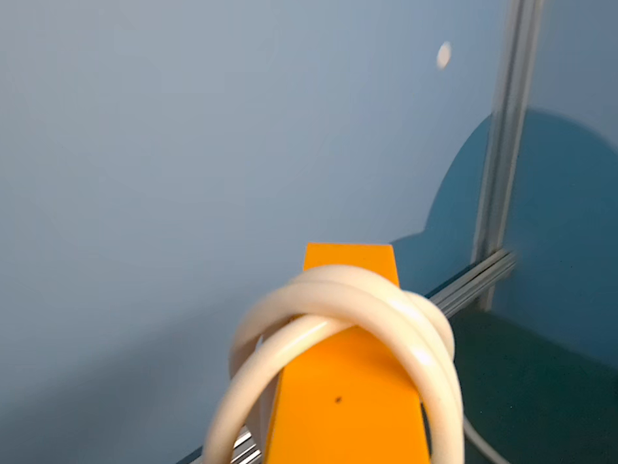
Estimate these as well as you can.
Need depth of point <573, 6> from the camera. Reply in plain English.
It's roughly 568 millimeters from the lens.
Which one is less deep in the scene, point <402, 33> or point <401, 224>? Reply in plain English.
Point <402, 33> is closer to the camera.
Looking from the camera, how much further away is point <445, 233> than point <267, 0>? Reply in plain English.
Something like 290 millimeters.
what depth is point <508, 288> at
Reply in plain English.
That's 727 millimeters.
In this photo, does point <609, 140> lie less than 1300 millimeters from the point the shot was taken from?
yes
